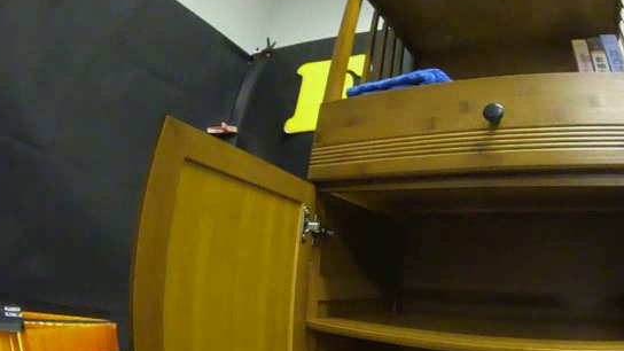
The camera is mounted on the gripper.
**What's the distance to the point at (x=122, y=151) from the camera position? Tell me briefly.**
The point at (x=122, y=151) is at a depth of 98.3cm.

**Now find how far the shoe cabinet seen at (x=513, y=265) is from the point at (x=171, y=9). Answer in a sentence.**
The 3D distance between the point at (x=171, y=9) and the shoe cabinet seen at (x=513, y=265) comes to 142.3cm.

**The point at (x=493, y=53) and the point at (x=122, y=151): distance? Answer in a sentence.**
The point at (x=493, y=53) and the point at (x=122, y=151) sit about 108.0cm from each other.

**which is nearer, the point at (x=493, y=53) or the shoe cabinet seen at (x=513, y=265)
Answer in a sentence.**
Between the point at (x=493, y=53) and the shoe cabinet seen at (x=513, y=265), the one closer to the camera is the shoe cabinet seen at (x=513, y=265).

